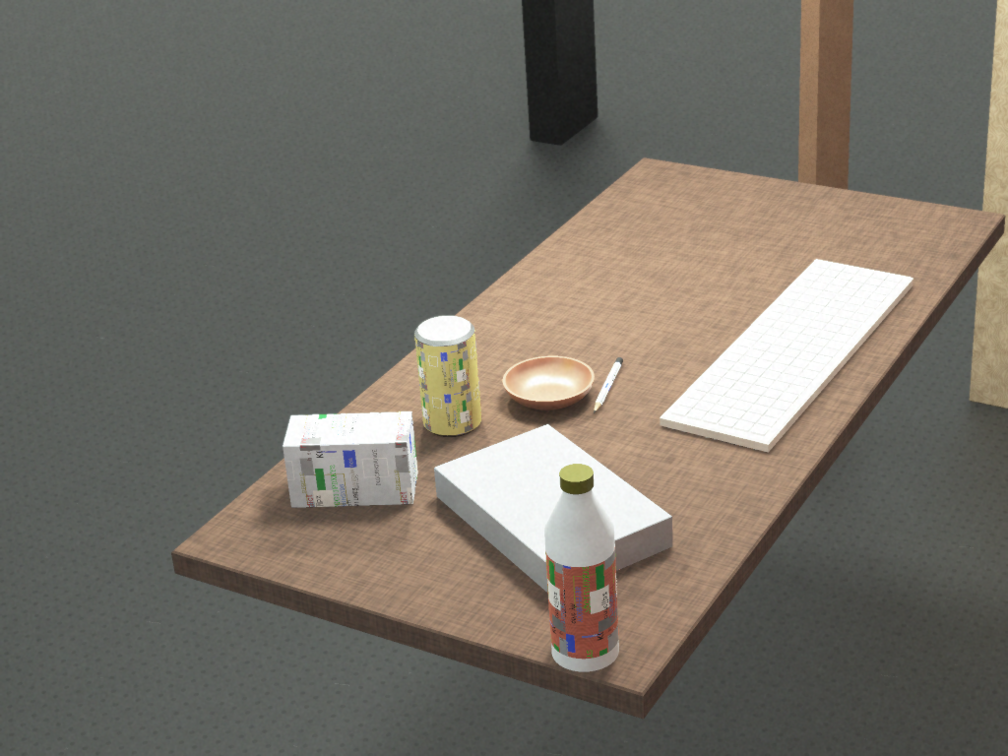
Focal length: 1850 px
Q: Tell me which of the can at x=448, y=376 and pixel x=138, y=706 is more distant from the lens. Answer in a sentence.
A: Pixel x=138, y=706, it's more distant.
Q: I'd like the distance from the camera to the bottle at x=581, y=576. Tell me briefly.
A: 1.63 metres.
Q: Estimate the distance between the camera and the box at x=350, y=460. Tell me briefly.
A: Roughly 1.92 metres from the viewpoint.
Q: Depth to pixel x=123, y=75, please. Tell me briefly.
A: Close to 5.51 metres.
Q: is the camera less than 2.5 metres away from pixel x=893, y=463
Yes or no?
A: no
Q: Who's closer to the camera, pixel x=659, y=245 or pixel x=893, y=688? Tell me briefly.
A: Should be pixel x=659, y=245.
